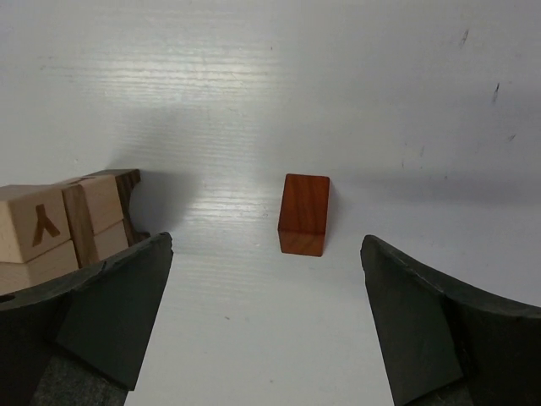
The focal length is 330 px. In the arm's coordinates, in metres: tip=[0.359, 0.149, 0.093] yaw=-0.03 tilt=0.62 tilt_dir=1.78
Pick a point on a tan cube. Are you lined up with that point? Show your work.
Tan cube: pixel (32, 213)
Where the gripper would land if lowered straight down: (287, 202)
Offset right in the picture: about -0.108 m
Offset up in the picture: about 0.012 m (as if seen from straight overhead; perspective puts the point's pixel below the landing spot)
Picture right, in the arm's axes = (cos(yaw), sin(yaw)) = (cos(-0.03), sin(-0.03)) = (1.000, -0.030)
Picture up, in the arm's axes = (-sin(yaw), cos(yaw)) = (0.030, 1.000)
Move = offset right * picture right + offset up * picture up = -0.108 * (1.000, -0.030) + 0.012 * (0.030, 1.000) = (-0.108, 0.015) m
Goal = tip + move = (0.359, 0.149) + (-0.108, 0.015) = (0.251, 0.164) m
Length of the move = sqrt((-0.108)^2 + 0.015^2) = 0.109 m
Lined up (within 0.02 m)? 0.109 >= 0.02, so no
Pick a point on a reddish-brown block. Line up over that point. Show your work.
Reddish-brown block: pixel (305, 199)
Where the gripper would land if lowered straight down: (287, 202)
Offset right in the picture: about 0.011 m
Offset up in the picture: about 0.001 m
Picture right, in the arm's axes = (cos(yaw), sin(yaw)) = (cos(-0.03), sin(-0.03)) = (1.000, -0.030)
Picture up, in the arm's axes = (-sin(yaw), cos(yaw)) = (0.030, 1.000)
Move = offset right * picture right + offset up * picture up = 0.011 * (1.000, -0.030) + 0.001 * (0.030, 1.000) = (0.011, 0.001) m
Goal = tip + move = (0.359, 0.149) + (0.011, 0.001) = (0.370, 0.150) m
Length of the move = sqrt(0.011^2 + 0.001^2) = 0.011 m
Lined up already (within 0.02 m)? 0.011 < 0.02, so yes
